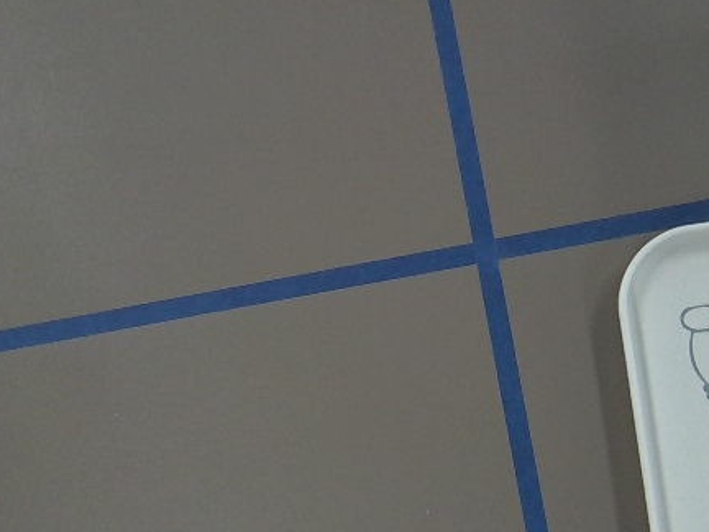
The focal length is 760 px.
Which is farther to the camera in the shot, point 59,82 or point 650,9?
point 59,82

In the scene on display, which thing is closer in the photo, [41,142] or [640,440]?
[640,440]

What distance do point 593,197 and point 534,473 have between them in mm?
129

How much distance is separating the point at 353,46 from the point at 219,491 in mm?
215

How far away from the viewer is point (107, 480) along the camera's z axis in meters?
0.358

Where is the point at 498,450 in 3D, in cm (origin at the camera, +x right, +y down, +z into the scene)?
(6.5, 8.4, 34.1)

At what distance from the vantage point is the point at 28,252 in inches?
14.54

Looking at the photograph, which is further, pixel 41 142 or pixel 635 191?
pixel 41 142

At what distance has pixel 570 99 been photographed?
0.350m

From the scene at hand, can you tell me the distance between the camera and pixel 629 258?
1.122 ft

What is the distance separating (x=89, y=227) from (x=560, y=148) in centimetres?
22.2

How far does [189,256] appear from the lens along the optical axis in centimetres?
36.2

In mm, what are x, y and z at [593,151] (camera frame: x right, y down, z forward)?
(109, -52, 347)

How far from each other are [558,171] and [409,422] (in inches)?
5.28

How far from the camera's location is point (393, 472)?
345mm

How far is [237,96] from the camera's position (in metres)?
0.365

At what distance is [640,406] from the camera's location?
328 millimetres

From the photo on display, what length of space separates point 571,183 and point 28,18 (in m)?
0.266

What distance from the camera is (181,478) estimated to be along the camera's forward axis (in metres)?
0.354

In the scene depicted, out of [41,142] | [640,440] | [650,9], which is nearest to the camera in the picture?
[640,440]

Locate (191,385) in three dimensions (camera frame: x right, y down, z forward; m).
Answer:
(-0.076, 0.055, 0.357)

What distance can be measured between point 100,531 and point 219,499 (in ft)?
0.189

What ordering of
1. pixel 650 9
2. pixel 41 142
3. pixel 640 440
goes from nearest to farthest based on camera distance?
1. pixel 640 440
2. pixel 650 9
3. pixel 41 142
